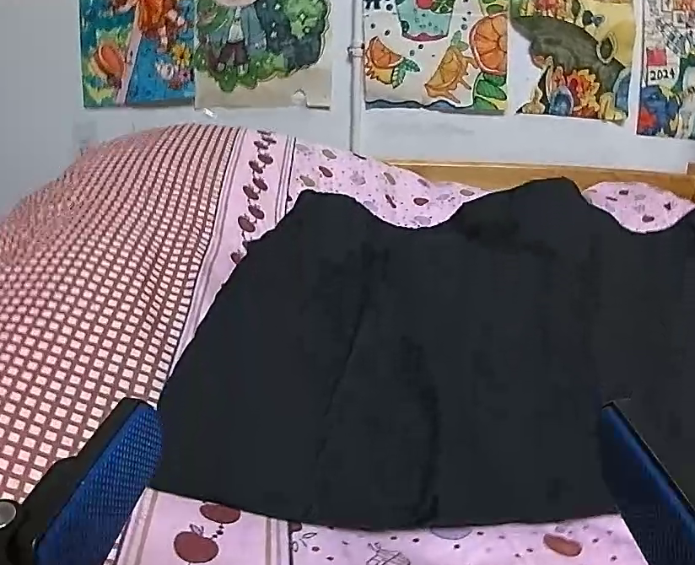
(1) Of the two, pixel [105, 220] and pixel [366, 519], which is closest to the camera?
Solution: Pixel [366, 519], I think.
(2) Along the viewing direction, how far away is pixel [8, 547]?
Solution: Its depth is about 6.0 cm.
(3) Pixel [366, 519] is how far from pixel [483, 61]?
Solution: They're about 83.7 cm apart.
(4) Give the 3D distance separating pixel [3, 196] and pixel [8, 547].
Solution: About 121.1 cm, straight-line.
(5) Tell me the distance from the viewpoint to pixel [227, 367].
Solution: It's 25.7 cm away.
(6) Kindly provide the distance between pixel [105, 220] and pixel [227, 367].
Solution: It comes to 23.6 cm.
